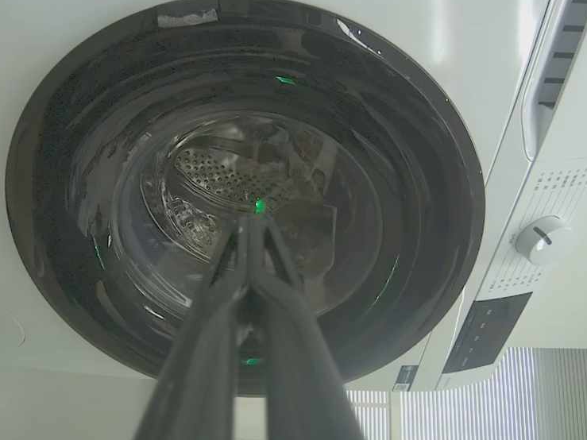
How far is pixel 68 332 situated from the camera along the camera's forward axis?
0.57 metres

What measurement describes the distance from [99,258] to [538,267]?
566mm

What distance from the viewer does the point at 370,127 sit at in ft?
1.21

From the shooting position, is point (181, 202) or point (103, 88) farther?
point (181, 202)

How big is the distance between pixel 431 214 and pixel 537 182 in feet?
0.45

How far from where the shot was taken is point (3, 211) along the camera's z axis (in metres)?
0.45

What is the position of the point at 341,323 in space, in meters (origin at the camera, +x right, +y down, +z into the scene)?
(0.061, 0.132, 0.514)

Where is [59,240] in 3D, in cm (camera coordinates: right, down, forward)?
(-26.7, 2.4, 42.7)

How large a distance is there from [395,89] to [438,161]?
0.284 ft

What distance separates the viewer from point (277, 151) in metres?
0.44

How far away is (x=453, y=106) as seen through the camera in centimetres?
35.4

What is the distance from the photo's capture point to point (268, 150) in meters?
0.44

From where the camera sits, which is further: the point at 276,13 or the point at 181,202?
the point at 181,202

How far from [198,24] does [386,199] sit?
0.25 metres

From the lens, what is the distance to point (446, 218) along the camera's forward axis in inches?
16.56

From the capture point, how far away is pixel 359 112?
1.179 ft

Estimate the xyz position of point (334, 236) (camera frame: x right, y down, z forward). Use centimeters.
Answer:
(5.0, 1.9, 48.6)

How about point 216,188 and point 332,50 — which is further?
point 216,188

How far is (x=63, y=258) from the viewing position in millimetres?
440

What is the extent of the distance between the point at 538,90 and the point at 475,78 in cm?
6.9

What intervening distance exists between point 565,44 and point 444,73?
112 millimetres
